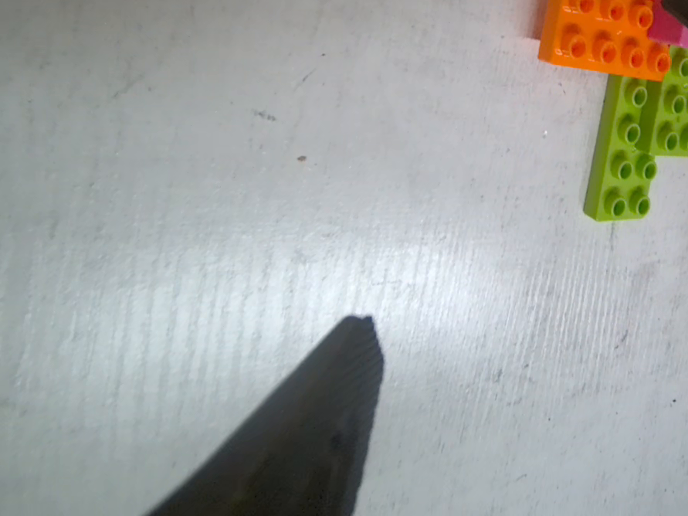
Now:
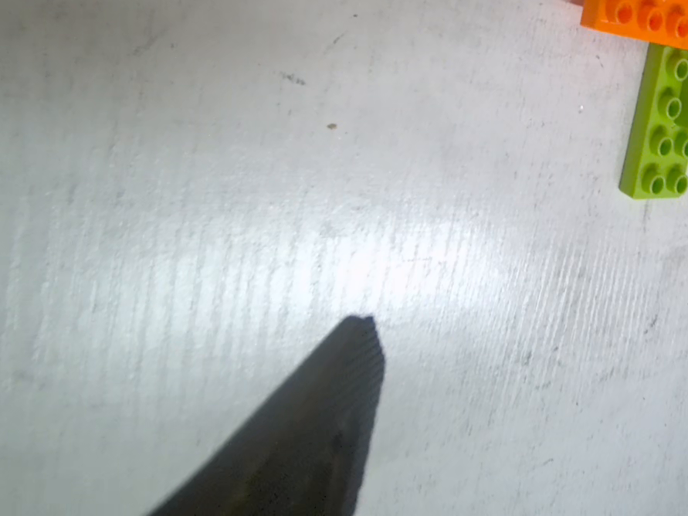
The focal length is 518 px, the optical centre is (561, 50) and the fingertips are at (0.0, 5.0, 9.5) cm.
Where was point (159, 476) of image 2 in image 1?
[136, 497]
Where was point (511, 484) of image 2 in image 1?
[485, 500]
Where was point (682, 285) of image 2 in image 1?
[652, 300]
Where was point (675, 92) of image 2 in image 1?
[634, 118]
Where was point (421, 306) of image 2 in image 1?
[392, 327]
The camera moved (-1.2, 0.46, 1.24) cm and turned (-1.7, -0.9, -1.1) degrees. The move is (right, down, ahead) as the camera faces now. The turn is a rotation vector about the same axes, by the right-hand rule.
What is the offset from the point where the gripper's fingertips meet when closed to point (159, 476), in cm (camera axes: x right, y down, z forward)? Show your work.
Same point in image 1: (136, 497)
Lens distortion: small, but non-square pixels can throw off triangulation
Depth by eye ≈ 14.3 cm
Right of the camera ≈ -11.1 cm
Down from the camera ≈ 11.0 cm
Offset = (right, down, depth) - fingertips = (-11.1, 11.0, 14.3) - (0.0, 5.0, 9.5) = (-11.1, 6.0, 4.8) cm
Between the fingers? no
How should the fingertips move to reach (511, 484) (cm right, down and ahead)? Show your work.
Same point in image 1: (485, 500)
Lens distortion: small
Without the rotation = (485, 500) rotated by (1.7, 0.9, 1.1) degrees = (487, 471)
Shift in x = 487 - 511 = -24 px
Pixels from centre = 487 - 561 = -74 px
Depth = (focal length * move right - pixels from centre * move ahead) / shift = (518 * (-1.2) - (-74) * 1.24) / (-24) = (-621.6 - (-91.76)) / (-24) = -529.84 / (-24) = 22.1 cm
Right of the camera ≈ -2.1 cm
Down from the camera ≈ 17.4 cm
Offset = (right, down, depth) - fingertips = (-2.1, 17.4, 22.1) - (0.0, 5.0, 9.5) = (-2.1, 12.4, 12.6) cm
Between the fingers? no
